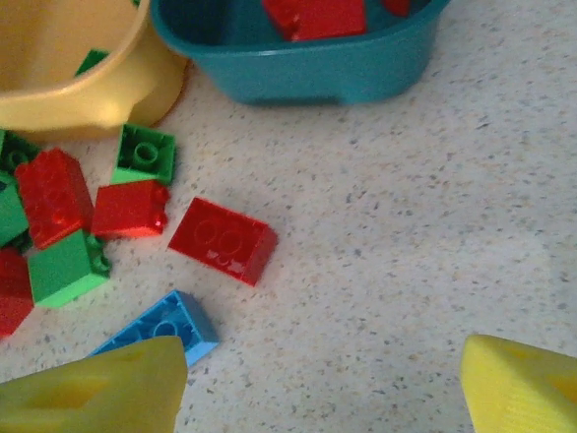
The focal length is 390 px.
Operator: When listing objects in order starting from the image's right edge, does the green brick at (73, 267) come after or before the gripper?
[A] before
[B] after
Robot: B
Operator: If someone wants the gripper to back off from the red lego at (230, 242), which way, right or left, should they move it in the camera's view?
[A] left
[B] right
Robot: B
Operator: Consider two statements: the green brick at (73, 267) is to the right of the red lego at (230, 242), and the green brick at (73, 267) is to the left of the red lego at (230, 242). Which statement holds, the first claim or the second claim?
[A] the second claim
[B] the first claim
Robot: A
